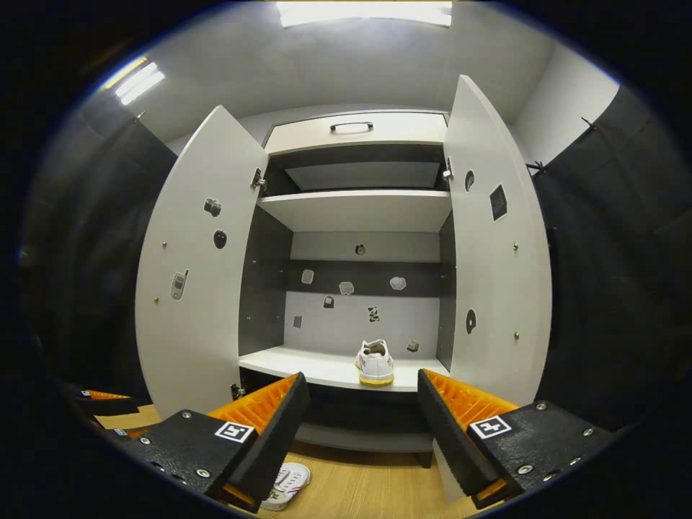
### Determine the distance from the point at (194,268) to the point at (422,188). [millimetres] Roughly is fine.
722 millimetres.

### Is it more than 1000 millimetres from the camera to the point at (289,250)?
No.

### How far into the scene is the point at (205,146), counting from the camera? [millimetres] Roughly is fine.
335 millimetres.

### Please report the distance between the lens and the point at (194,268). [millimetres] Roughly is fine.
357 millimetres.

